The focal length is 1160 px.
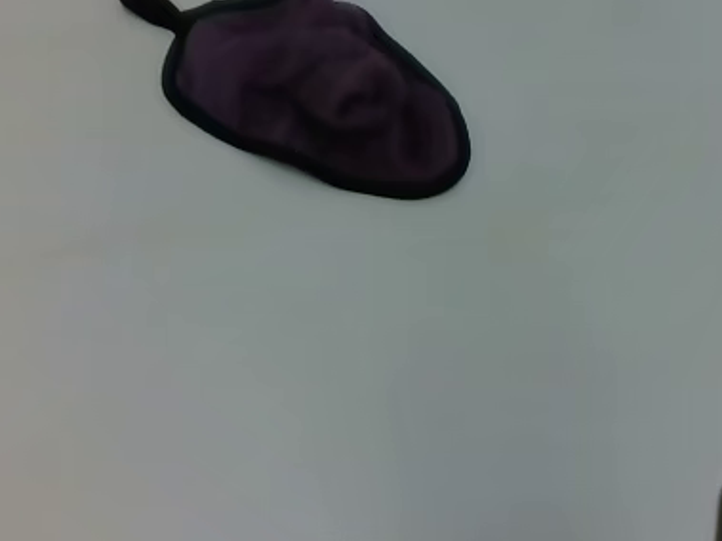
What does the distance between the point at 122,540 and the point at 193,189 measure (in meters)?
0.180

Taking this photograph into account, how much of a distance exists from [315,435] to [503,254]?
0.427 ft

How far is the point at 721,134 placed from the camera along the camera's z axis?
601mm

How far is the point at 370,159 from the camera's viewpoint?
57.9 cm

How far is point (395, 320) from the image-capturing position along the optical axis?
1.781 feet

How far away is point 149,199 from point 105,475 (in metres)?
0.145

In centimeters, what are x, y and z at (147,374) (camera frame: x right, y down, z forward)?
(-9.6, 4.7, 53.0)

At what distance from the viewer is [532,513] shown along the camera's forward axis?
49.3cm

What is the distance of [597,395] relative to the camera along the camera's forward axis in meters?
0.521

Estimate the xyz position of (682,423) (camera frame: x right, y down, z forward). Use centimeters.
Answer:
(14.3, 6.8, 51.3)

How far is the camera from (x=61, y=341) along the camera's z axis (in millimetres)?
539

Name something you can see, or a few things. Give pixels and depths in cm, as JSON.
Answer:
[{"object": "rag", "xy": [317, 94], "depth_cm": 58.8}]

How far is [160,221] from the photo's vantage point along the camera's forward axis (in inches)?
22.62

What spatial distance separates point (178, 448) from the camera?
511 mm

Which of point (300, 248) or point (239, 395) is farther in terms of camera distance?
point (300, 248)

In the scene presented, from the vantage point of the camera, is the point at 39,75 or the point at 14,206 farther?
the point at 39,75

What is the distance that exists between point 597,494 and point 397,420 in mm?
92

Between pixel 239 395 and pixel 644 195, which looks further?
pixel 644 195
